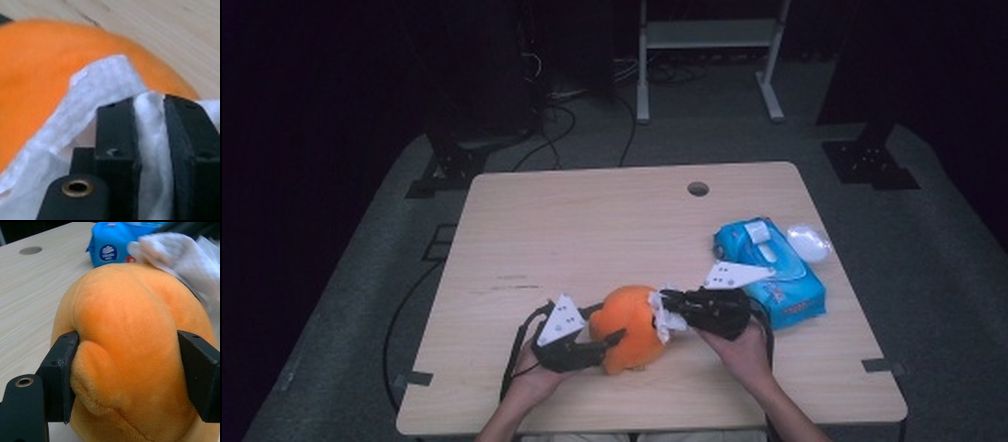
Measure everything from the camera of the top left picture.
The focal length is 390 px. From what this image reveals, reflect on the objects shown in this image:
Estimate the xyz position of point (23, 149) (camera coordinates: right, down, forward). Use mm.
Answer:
(-22, 10, 98)

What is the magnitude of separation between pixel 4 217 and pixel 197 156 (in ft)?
0.15

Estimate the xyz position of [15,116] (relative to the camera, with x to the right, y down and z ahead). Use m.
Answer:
(-0.027, 0.002, 0.111)

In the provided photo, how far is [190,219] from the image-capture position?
0.07 metres

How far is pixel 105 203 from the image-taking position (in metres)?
0.07

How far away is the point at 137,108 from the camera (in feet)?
0.33

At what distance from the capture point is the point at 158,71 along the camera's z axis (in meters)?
0.13

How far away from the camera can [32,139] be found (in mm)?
99

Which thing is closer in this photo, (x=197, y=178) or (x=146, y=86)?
(x=197, y=178)

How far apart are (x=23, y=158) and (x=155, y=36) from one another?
0.27m

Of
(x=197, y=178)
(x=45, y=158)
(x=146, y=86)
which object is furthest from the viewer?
(x=146, y=86)

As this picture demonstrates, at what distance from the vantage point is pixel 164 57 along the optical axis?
315 millimetres

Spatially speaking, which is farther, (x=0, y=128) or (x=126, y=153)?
(x=0, y=128)

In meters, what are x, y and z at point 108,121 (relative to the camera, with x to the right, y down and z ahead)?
(0.000, 0.003, 0.088)

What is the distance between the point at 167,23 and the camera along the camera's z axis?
1.164ft

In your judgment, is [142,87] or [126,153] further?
[142,87]

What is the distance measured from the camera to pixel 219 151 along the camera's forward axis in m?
0.07

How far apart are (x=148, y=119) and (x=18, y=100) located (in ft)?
0.14

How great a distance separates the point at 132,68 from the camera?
120 millimetres

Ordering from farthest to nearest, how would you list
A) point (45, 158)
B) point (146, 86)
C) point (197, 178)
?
point (146, 86) → point (45, 158) → point (197, 178)

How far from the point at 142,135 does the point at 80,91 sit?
2.3 centimetres
